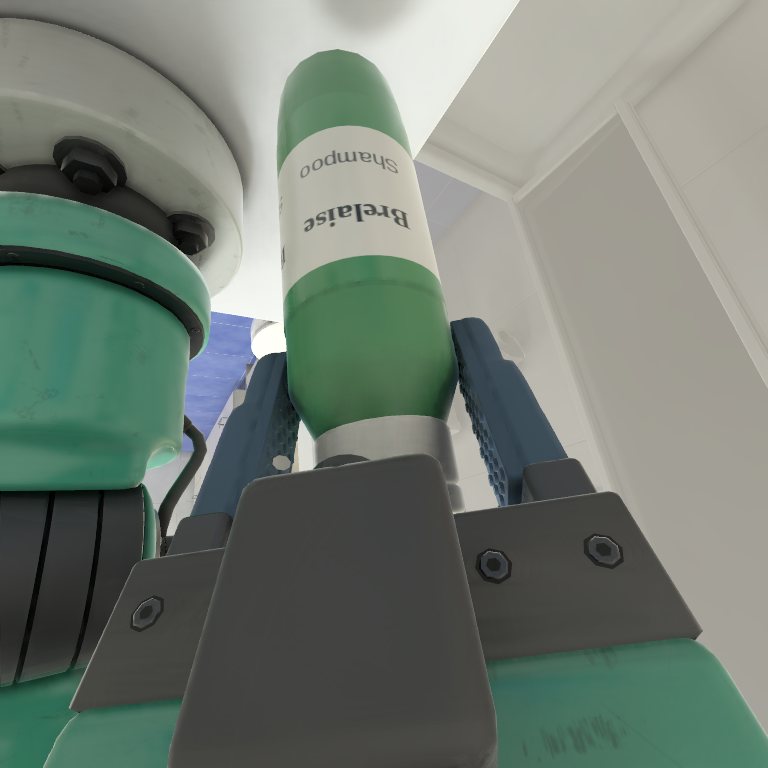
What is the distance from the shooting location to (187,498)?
3.573 metres

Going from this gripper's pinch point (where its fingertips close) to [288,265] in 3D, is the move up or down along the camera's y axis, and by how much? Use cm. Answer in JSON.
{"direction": "up", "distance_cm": 2.6}

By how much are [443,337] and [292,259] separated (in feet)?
0.160

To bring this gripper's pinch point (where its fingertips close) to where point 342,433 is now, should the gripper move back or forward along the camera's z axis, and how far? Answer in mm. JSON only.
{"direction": "back", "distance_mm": 33}

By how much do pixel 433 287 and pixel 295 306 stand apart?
38 millimetres

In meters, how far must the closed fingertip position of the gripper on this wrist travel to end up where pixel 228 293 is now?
0.252

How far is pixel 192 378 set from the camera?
7.687ft

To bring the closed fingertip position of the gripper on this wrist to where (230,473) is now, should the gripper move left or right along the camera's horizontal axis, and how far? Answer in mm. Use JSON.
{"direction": "left", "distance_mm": 30}

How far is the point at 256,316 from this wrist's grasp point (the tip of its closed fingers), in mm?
275

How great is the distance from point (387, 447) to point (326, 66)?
13.3 centimetres

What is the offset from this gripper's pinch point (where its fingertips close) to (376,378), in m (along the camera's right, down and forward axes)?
(0.002, 0.007, -0.034)

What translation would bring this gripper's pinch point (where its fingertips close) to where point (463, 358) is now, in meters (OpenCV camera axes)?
(0.024, 0.001, -0.023)

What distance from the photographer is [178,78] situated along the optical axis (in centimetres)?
18.5

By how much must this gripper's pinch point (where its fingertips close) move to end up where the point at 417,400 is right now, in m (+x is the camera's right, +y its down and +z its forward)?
(0.012, 0.012, -0.031)

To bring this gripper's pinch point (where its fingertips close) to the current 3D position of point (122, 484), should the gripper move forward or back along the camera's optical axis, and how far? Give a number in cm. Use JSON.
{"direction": "forward", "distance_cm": 2.0}

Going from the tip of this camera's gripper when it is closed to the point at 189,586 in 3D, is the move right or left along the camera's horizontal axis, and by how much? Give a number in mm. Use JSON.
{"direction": "left", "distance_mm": 25}

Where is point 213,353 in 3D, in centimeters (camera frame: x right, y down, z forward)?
(-90.8, -16.2, 210.7)

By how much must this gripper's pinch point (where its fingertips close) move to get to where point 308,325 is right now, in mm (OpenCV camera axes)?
(-16, -7, -25)

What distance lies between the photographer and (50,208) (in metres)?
0.146

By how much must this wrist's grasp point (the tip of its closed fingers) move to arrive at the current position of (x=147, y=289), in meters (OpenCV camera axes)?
(-0.096, -0.031, 0.038)
